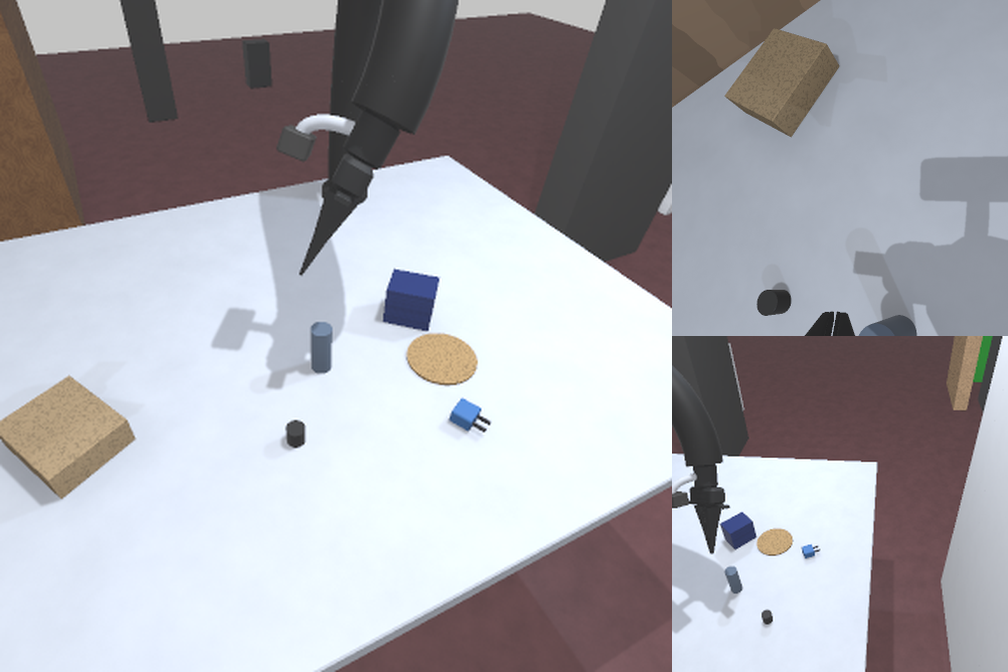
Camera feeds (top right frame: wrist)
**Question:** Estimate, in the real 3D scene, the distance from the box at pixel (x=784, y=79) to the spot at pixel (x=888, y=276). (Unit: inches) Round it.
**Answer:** 9 inches

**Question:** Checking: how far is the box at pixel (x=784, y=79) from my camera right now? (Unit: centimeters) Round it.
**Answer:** 33 centimeters

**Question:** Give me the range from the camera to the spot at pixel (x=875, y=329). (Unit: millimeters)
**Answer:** 167 millimeters

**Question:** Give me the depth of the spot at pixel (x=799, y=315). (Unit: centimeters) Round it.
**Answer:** 26 centimeters

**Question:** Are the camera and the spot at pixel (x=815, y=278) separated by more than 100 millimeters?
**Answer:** Yes

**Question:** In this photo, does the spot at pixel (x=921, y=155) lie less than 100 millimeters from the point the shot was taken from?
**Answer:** No

